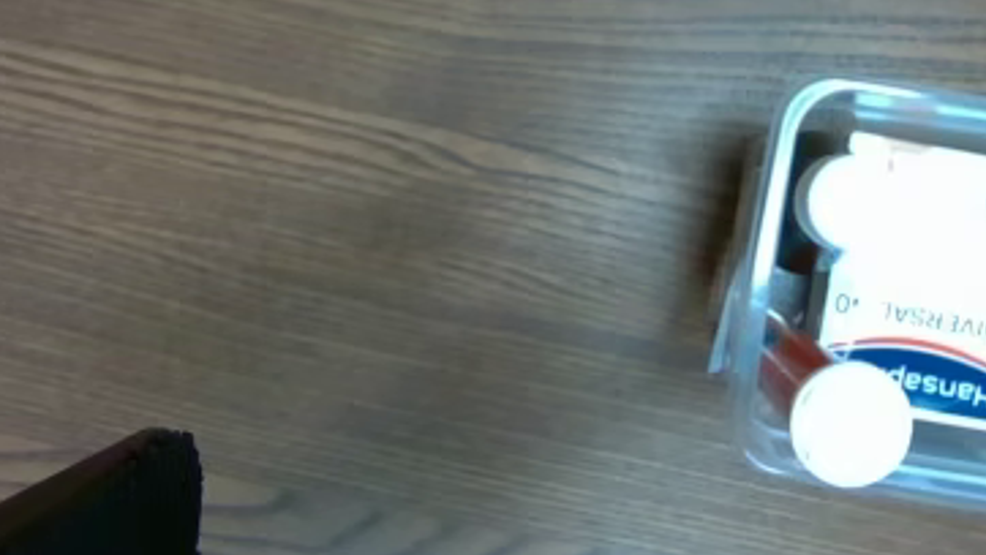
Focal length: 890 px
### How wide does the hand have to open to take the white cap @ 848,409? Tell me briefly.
Approximately 3.3 centimetres.

